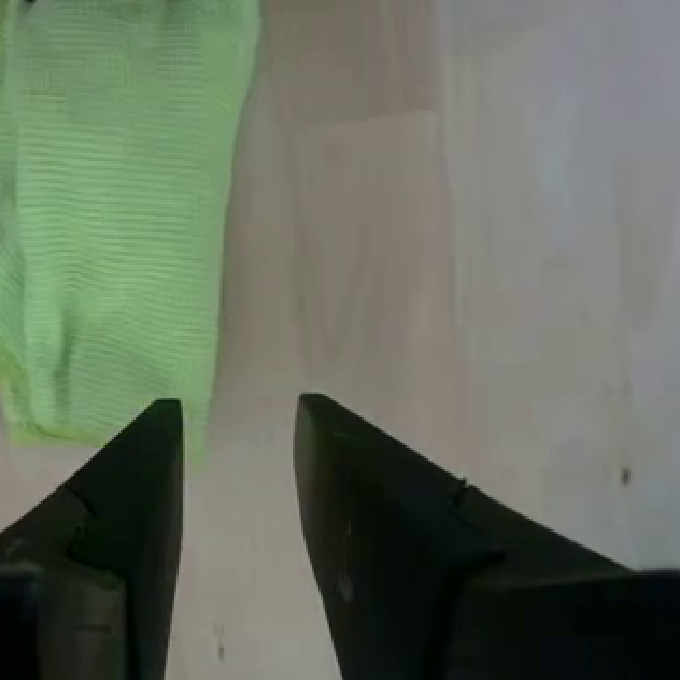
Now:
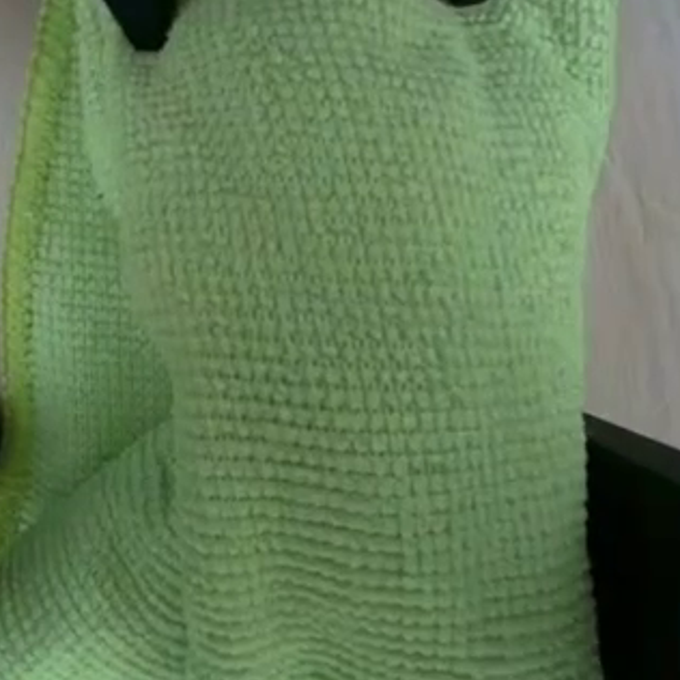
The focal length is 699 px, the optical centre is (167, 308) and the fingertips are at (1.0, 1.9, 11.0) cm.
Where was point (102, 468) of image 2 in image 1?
out of view
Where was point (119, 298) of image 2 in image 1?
[9, 141]
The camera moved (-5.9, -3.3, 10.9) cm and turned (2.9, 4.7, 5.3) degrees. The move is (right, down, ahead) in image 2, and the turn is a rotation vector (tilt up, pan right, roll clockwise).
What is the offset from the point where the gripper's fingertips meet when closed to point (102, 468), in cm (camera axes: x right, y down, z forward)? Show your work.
Match in image 1: out of view, so can't triangulate
Depth ≈ 9.8 cm
Right of the camera = (x − centre x) × depth / focal length = (102 − 167) × 9.8 / 699 = -0.9 cm
Down from the camera = (y − centre y) × depth / focal length = (468 − 308) × 9.8 / 699 = 2.2 cm
From the fingertips = (right, down, depth) − fingertips = (-0.9, 2.2, 9.8) − (1.0, 1.9, 11.0) = (-1.9, 0.3, -1.2) cm
Would closing now pinch that exact spot? yes
